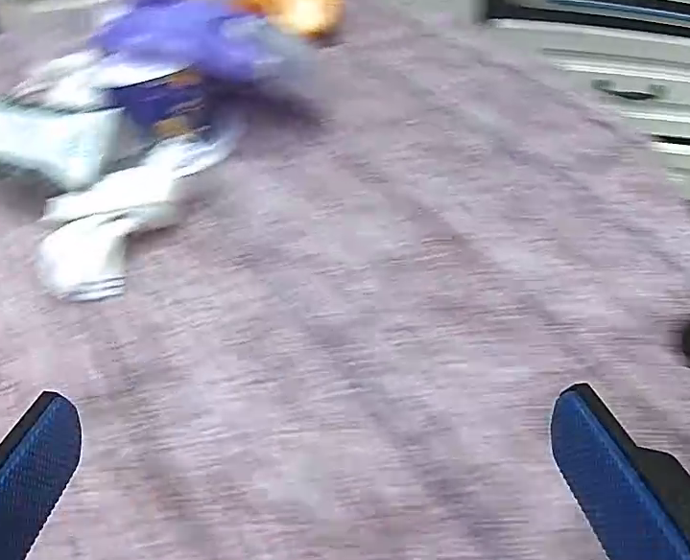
From the camera, how far is point x=652, y=263?
26.2 cm
Which has the larger distance to the camera, point x=604, y=162 or point x=416, y=18?
Point x=416, y=18
what depth is point x=183, y=321 at
25.3 cm
Find the depth of point x=255, y=235.
29.1 cm
Give the depth of point x=107, y=338 relative to the camera.
24.6 cm
